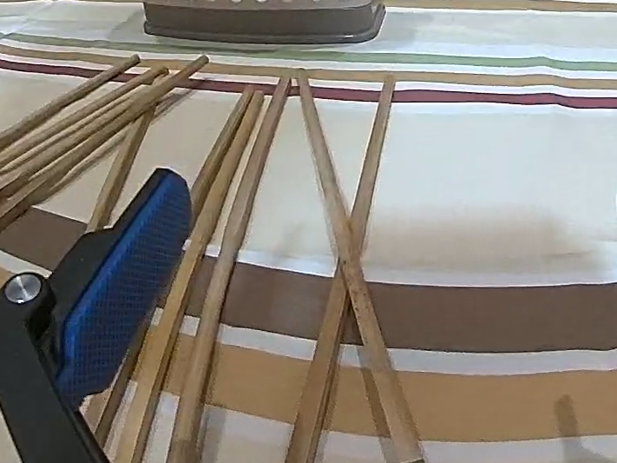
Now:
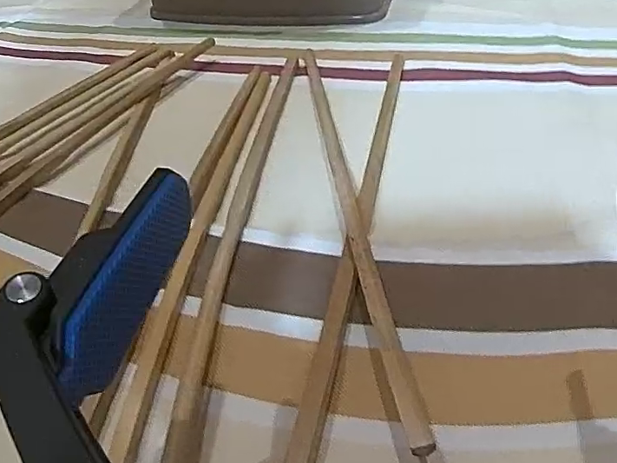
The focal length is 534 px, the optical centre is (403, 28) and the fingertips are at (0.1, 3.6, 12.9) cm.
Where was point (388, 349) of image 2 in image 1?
[378, 368]
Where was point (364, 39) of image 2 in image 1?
[356, 59]
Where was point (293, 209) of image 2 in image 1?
[287, 231]
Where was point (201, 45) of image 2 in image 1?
[195, 63]
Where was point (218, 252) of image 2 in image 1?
[214, 272]
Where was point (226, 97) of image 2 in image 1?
[221, 116]
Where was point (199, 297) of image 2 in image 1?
[196, 316]
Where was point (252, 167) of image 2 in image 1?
[246, 187]
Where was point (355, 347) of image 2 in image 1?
[347, 366]
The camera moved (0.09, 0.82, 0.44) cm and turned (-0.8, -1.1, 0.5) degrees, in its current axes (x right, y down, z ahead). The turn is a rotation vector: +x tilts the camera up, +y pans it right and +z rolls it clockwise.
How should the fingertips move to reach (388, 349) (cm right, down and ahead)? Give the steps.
Same point in image 1: (378, 368)
Lens distortion: too large to triangulate
Depth by eye ~ 14.2 cm
Right of the camera ~ -0.5 cm
Down from the camera ~ 9.8 cm
From the fingertips = (right, down, depth) - fingertips = (-0.5, 9.8, 14.2) - (0.1, 3.6, 12.9) = (-0.6, 6.2, 1.3) cm
Would the fingertips close on that exact spot? no
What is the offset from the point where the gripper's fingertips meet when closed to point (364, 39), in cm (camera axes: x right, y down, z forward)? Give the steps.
Same point in image 1: (356, 59)
Lens distortion: small
With the camera's turn undone = (356, 59) rotated by (0.8, 1.1, -0.5) degrees = (367, 52)
Shift in y = 52 - 39 = 13 px
Pixels from centre = 52 - 28 = 24 px
Depth = (focal length * move down - pixels from centre * move ahead) / shift = (534 * 0.82 - 24 * 0.44) / 13 = (437.88 - 10.56) / 13 = 427.32 / 13 = 32.9 cm
Right of the camera = (x - centre x) * depth / focal length = (364 - 403) * 32.9 / 534 = -2.4 cm
Down from the camera = (y - centre y) * depth / focal length = (39 - 28) * 32.9 / 534 = 0.7 cm
From the fingertips = (right, down, depth) - fingertips = (-2.4, 0.7, 32.9) - (0.1, 3.6, 12.9) = (-2.5, -2.9, 20.0) cm
Would the fingertips close on that exact spot? no
